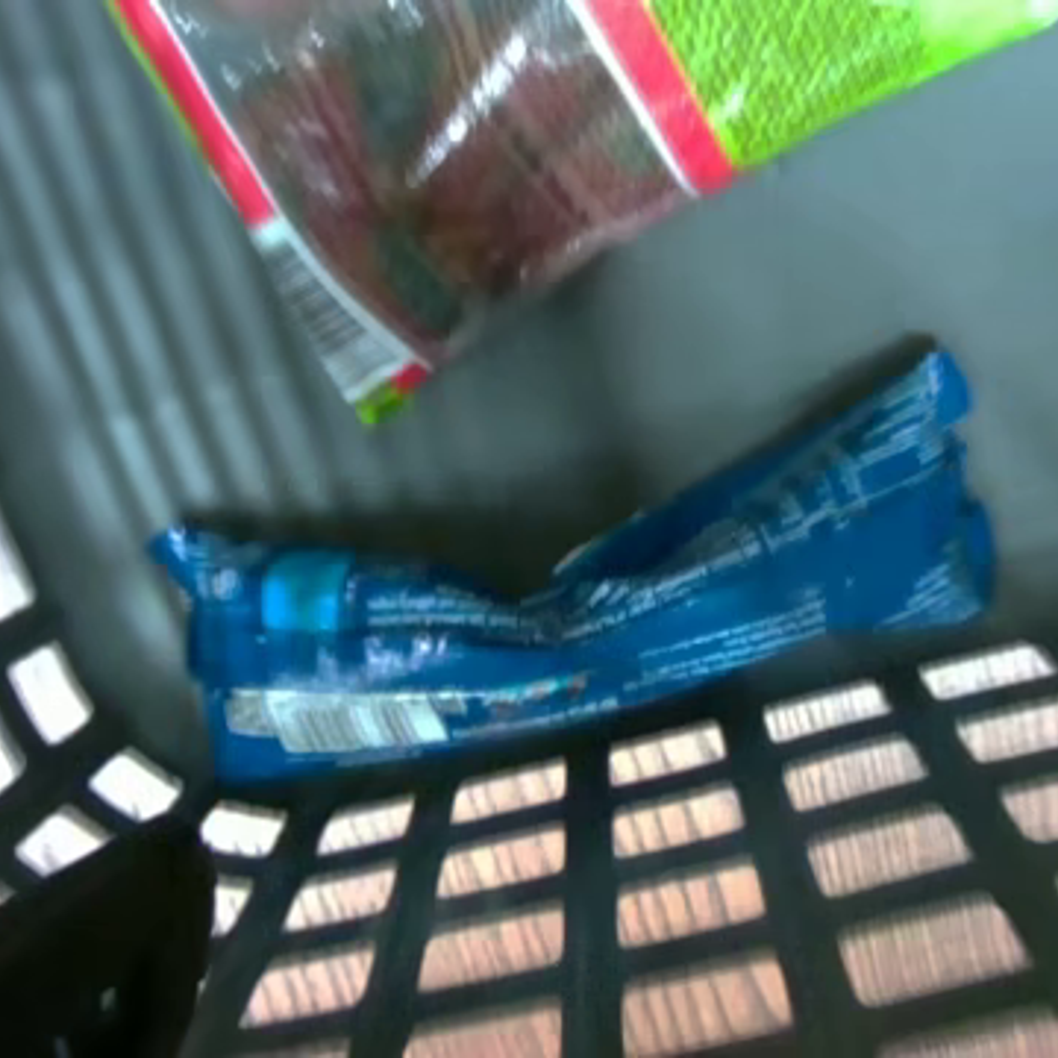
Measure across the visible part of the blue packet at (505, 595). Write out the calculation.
Physical size ≈ 17.0 cm
Edges: (193, 667), (966, 489)
Size in pixels = √((966 − 193)² + (667 − 489)²) = 793 px
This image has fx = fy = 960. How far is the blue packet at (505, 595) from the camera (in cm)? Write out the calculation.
Distance from the camera = focal length × physical size ÷ size in pixels = 960 × 17.0 ÷ 793 = 20.6 cm
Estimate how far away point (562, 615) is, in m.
0.188
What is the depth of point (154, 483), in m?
0.217
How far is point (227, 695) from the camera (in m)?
0.203
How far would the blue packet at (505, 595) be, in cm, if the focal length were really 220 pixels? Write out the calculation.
Distance from the camera = focal length × physical size ÷ size in pixels = 220 × 17.0 ÷ 793 = 4.7 cm
